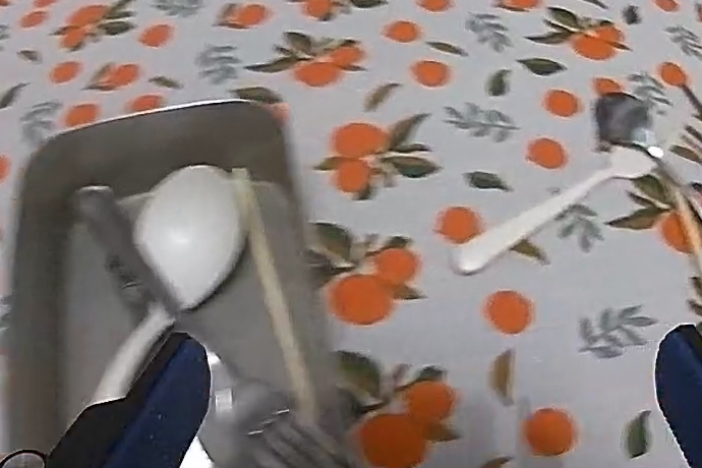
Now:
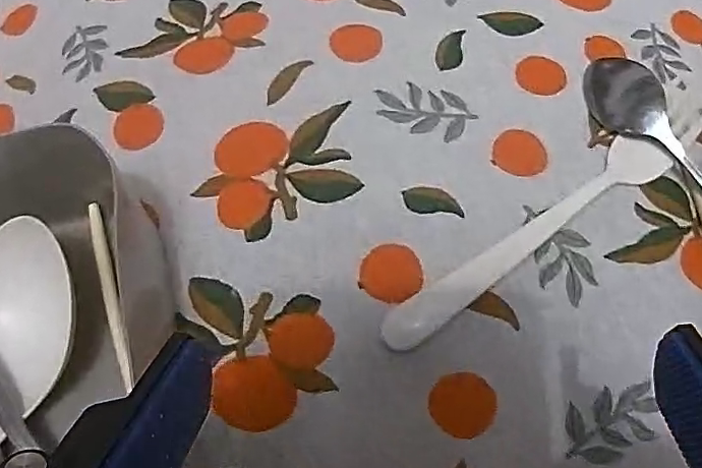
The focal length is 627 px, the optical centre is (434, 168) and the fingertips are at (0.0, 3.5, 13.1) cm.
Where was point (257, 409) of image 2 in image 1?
[365, 310]
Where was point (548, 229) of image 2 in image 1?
[566, 203]
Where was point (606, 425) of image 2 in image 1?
[608, 332]
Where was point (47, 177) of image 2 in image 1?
[219, 140]
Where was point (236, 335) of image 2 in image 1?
[350, 260]
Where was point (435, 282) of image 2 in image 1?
[488, 231]
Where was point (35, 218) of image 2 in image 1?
[209, 166]
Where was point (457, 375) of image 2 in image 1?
[504, 292]
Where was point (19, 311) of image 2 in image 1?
[187, 236]
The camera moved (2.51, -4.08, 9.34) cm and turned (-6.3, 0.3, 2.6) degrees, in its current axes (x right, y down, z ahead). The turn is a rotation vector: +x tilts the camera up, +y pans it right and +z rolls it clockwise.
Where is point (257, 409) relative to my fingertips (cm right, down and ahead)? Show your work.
Same point in image 1: (365, 310)
Lens distortion: too large to triangulate
Estimated depth ~ 17.7 cm
Right of the camera ~ -5.4 cm
Down from the camera ~ 7.4 cm
Offset = (right, down, depth) - fingertips = (-5.4, 7.4, 17.7) - (0.0, 3.5, 13.1) = (-5.4, 3.9, 4.6) cm
Between the fingers? no
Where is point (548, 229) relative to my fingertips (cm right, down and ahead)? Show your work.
Same point in image 1: (566, 203)
Lens distortion: small
Corrected for the turn = (566, 203) rotated by (6.3, -0.3, -2.6) degrees = (563, 128)
Parallax in y = 128 - 229 = -101 px
Pixels from centre = 128 - 168 = -40 px
Depth = (focal length * move down - pixels from centre * move ahead) / parallax = (627 * (-4.08) - (-40) * 9.34) / (-101) = (-2558.16 - (-373.6)) / (-101) = -2184.56 / (-101) = 21.6 cm
Right of the camera = (x - centre x) * depth / focal length = (548 - 434) * 21.6 / 627 = 3.9 cm
Down from the camera = (y - centre y) * depth / focal length = (229 - 168) * 21.6 / 627 = 2.1 cm
Offset = (right, down, depth) - fingertips = (3.9, 2.1, 21.6) - (0.0, 3.5, 13.1) = (3.9, -1.4, 8.5) cm
Between the fingers? no
